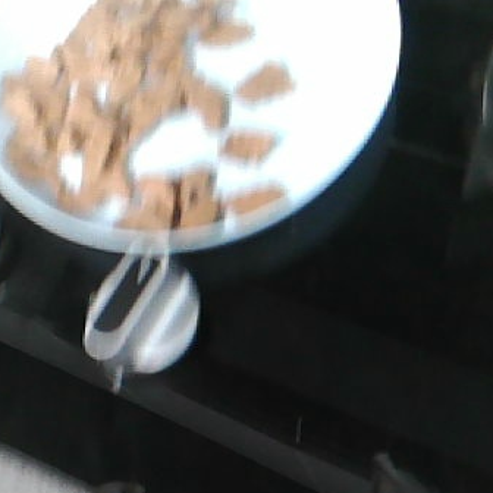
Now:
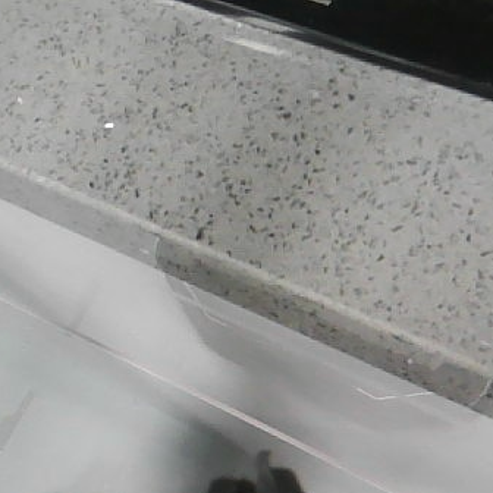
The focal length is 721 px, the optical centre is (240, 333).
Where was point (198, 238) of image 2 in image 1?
out of view
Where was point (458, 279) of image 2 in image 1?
out of view
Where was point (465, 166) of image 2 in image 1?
out of view
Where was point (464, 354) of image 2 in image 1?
out of view
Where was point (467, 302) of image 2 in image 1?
out of view
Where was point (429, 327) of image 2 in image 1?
out of view
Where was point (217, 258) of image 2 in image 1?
out of view
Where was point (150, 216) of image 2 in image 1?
out of view
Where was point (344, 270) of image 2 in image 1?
out of view
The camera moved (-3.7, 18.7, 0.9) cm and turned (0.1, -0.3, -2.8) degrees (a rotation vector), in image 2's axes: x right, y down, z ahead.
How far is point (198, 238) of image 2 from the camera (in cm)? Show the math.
Same point in image 1: out of view, so can't triangulate
Depth by eye ≈ 23.5 cm
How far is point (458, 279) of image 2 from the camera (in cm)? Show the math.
Same point in image 1: out of view, so can't triangulate
Depth by eye ≈ 21.7 cm
